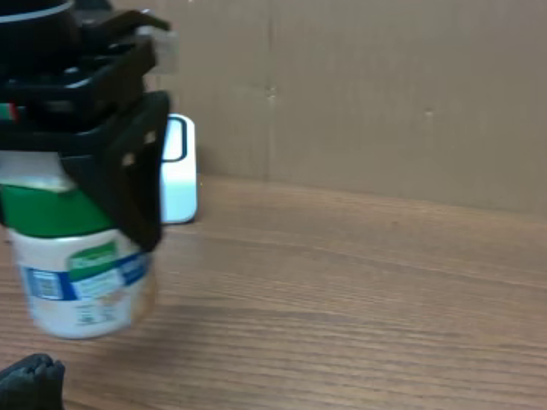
tool tip to the ribbed green screw lid along axis: 12.2 centimeters
L/R of the ribbed green screw lid w.r.t. gripper: left
